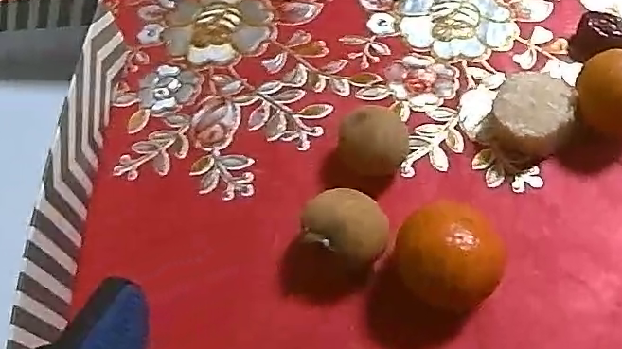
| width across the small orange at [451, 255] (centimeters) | 3.5 |
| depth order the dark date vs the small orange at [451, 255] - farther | dark date |
